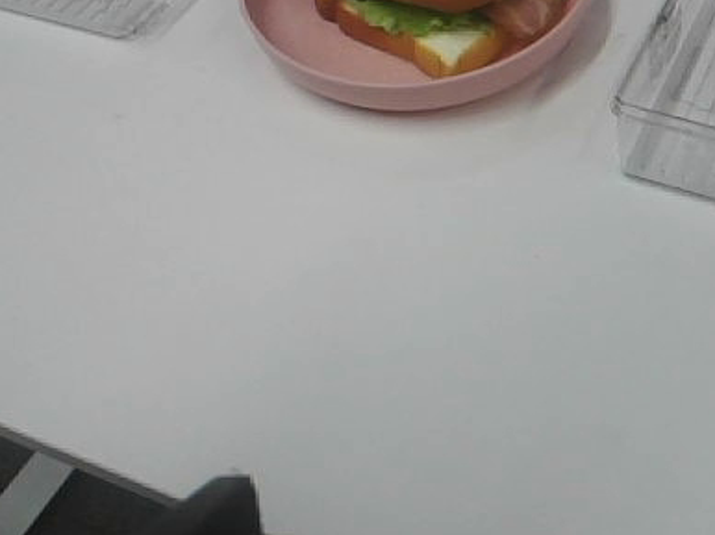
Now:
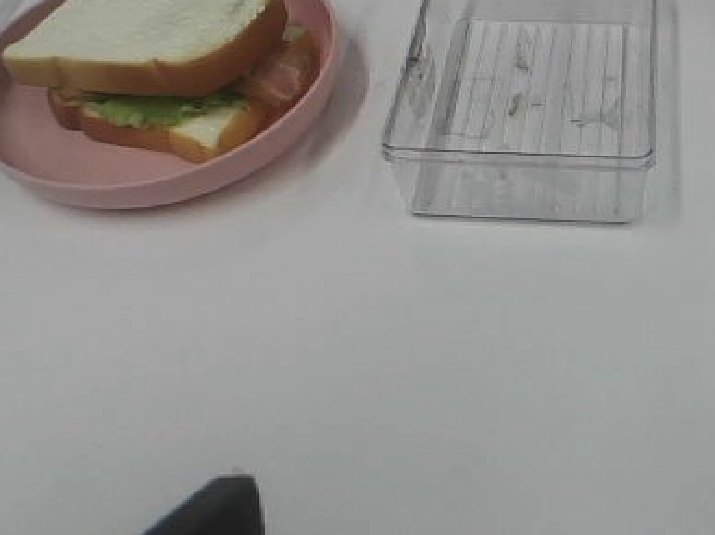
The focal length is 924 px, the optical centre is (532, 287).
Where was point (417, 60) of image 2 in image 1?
[667, 19]
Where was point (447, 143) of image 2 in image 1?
[674, 109]
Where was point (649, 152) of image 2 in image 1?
out of view
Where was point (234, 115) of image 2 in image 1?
[477, 38]
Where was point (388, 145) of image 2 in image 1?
[620, 99]
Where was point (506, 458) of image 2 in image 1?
[662, 437]
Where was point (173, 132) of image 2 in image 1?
[419, 43]
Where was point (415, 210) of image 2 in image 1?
[628, 170]
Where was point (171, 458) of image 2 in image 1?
[351, 349]
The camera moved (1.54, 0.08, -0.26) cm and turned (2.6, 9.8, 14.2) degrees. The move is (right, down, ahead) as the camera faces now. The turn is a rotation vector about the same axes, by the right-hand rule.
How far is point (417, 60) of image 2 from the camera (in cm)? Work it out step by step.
In image 1: (667, 19)
Lens distortion: small
With the camera's turn undone = (667, 19) rotated by (-2.6, -9.8, -14.2) degrees = (445, 60)
Shift in x = 445 - 417 = 28 px
Pixels from centre = 445 - 532 = -87 px
Depth = (focal length * move right - pixels from centre * move ahead) / shift = (924 * 1.54 - (-87) * (-0.26)) / 28 = (1422.96 - 22.62) / 28 = 1400.34 / 28 = 50.0 cm
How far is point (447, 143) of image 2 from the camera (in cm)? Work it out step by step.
In image 1: (674, 109)
Lens distortion: small
With the camera's turn undone = (674, 109) rotated by (-2.6, -9.8, -14.2) degrees = (474, 143)
Shift in x = 474 - 447 = 27 px
Pixels from centre = 474 - 532 = -58 px
Depth = (focal length * move right - pixels from centre * move ahead) / shift = (924 * 1.54 - (-58) * (-0.26)) / 27 = (1422.96 - 15.08) / 27 = 1407.88 / 27 = 52.1 cm
